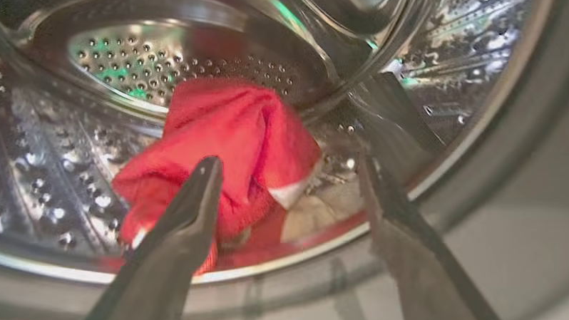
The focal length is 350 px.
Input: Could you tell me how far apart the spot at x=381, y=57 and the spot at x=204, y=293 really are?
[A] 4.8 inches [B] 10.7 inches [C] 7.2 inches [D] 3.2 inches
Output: B
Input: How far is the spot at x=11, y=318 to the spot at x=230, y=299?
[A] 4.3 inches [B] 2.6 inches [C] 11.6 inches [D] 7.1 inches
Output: A
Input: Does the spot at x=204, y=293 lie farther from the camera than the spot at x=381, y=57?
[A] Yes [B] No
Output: B
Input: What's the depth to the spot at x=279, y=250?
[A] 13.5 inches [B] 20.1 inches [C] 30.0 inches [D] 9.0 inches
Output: D
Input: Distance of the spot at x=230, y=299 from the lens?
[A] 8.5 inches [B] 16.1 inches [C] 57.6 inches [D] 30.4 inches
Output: A
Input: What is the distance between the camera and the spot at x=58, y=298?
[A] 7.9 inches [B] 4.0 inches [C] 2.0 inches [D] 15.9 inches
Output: A
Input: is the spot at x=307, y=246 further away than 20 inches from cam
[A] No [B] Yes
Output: A
